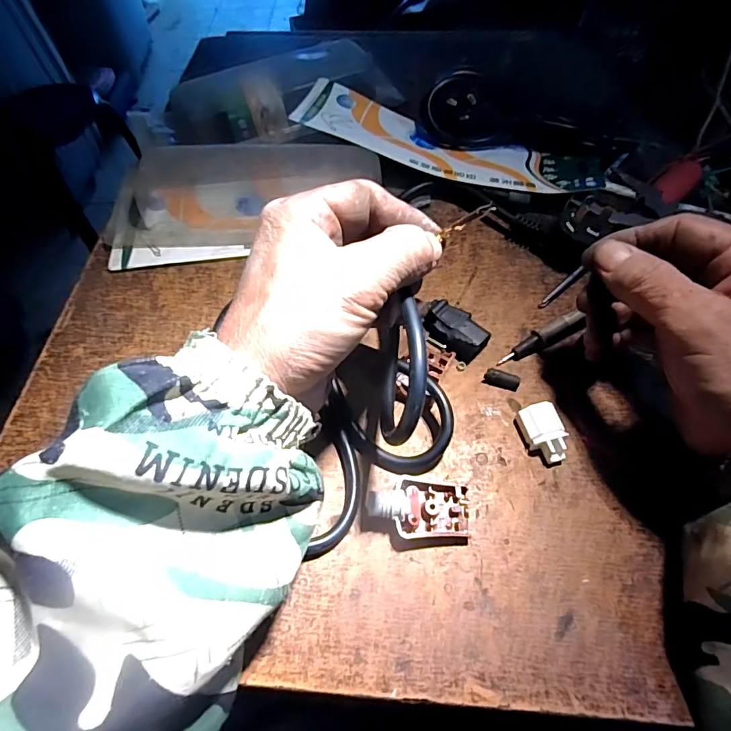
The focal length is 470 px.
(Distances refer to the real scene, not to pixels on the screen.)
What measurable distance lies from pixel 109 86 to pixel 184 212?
2051mm

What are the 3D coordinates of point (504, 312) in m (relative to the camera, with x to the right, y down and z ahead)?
(0.096, -0.036, 0.322)

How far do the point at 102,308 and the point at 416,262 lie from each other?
0.245 metres

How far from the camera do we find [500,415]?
28.4 centimetres

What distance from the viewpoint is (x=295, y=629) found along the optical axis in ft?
0.745

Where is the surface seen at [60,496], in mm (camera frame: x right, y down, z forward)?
(-104, 45, 159)

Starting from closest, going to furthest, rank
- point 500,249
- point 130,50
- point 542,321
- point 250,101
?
point 542,321, point 500,249, point 250,101, point 130,50

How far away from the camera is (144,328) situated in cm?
32.0

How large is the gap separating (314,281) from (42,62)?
1911 millimetres

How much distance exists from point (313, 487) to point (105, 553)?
0.261 ft

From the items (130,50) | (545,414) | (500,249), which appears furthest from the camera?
(130,50)

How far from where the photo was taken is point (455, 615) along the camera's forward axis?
0.754 feet

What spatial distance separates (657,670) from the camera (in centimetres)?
21.7

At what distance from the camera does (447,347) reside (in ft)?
0.992

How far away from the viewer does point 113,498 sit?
0.549ft

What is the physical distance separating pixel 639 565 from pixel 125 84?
244.8 cm

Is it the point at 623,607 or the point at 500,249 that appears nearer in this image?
the point at 623,607

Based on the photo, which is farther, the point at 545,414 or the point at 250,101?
the point at 250,101

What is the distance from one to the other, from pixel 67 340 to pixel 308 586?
9.00 inches

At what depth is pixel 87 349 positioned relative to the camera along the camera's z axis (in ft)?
1.023

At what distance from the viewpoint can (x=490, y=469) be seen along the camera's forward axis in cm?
26.7

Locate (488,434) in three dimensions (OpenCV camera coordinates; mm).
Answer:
(73, 41, 278)

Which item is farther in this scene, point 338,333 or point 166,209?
point 166,209
